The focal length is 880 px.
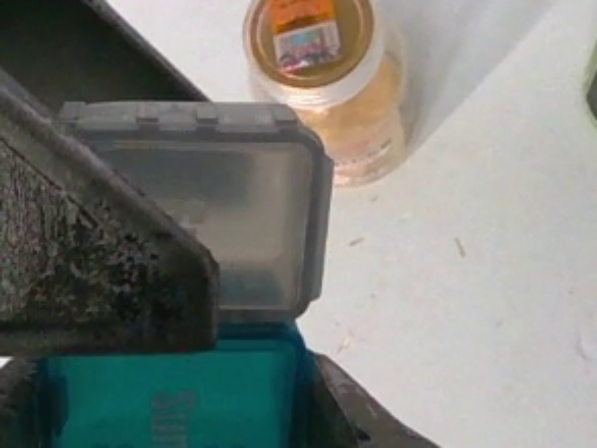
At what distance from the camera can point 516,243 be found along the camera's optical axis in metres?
0.328

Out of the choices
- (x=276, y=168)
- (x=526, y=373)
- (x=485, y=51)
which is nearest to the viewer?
(x=276, y=168)

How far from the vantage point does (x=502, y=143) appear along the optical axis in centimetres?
33.6

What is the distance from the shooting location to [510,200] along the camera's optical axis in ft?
1.087

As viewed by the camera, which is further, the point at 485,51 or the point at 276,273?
the point at 485,51

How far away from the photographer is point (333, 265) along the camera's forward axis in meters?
0.338

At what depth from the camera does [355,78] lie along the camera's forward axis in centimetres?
25.6

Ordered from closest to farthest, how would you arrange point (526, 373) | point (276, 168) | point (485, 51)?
point (276, 168) < point (526, 373) < point (485, 51)

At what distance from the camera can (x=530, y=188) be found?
0.331 meters

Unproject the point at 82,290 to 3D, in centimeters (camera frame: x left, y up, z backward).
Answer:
(2.5, -0.8, -9.8)

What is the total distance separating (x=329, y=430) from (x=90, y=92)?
0.081 m

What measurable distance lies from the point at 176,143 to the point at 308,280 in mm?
26

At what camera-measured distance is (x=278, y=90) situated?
258 mm

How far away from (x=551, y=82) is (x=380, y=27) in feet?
0.342

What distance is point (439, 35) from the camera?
13.71 inches

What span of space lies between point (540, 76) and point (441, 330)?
0.100 metres

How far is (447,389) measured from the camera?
322mm

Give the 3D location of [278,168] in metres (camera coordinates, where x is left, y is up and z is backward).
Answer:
(0.003, 0.007, -0.113)

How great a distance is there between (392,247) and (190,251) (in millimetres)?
241

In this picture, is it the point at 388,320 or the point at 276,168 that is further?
the point at 388,320

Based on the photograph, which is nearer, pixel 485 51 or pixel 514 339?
pixel 514 339

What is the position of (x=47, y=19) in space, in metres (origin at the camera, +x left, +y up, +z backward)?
(0.045, 0.037, -0.156)

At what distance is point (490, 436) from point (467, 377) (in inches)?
0.86
